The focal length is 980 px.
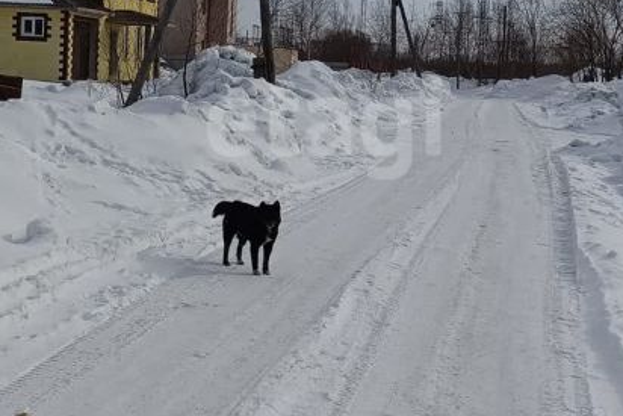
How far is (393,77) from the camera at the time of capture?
52844 millimetres

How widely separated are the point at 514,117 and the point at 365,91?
23.9 ft

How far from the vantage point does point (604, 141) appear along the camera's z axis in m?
23.1

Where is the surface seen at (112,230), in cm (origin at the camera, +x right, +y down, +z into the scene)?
(-208, 23, 1035)

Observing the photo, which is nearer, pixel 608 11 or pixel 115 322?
pixel 115 322

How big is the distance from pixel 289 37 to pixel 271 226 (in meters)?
67.2

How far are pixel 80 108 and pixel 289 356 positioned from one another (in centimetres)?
1012

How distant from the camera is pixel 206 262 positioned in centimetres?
945

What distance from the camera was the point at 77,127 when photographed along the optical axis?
14.4 m

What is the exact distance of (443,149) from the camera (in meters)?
21.9

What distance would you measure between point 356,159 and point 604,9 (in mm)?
51663

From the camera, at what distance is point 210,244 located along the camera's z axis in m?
10.3

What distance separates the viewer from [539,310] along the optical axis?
321 inches

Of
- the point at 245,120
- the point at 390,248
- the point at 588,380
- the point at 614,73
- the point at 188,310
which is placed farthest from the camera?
the point at 614,73

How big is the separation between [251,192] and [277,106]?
7.74 meters

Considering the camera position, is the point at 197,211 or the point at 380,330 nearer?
the point at 380,330

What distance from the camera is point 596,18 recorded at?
204 ft

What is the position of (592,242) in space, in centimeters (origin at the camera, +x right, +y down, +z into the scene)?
(313, 38, 1094)

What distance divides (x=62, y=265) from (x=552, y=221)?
21.3 feet

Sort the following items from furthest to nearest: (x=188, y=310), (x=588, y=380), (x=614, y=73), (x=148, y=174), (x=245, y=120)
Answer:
(x=614, y=73) → (x=245, y=120) → (x=148, y=174) → (x=188, y=310) → (x=588, y=380)

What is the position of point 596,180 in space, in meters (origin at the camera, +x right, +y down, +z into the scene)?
(4.85, -0.47, 16.60)

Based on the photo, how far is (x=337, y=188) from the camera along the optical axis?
14928 mm
